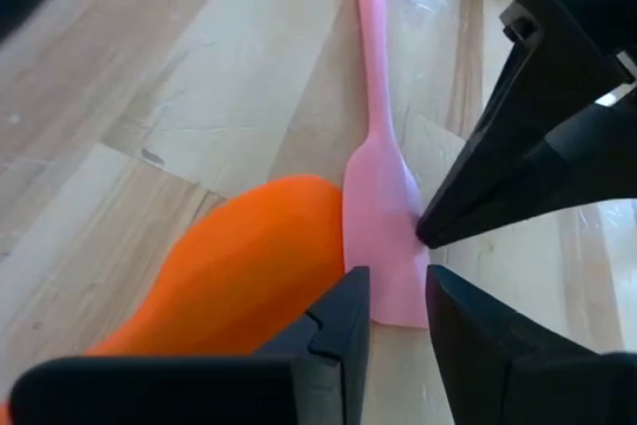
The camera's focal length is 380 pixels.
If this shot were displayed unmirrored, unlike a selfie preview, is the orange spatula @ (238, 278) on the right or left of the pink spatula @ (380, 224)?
left
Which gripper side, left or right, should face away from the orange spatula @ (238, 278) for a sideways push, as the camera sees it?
right
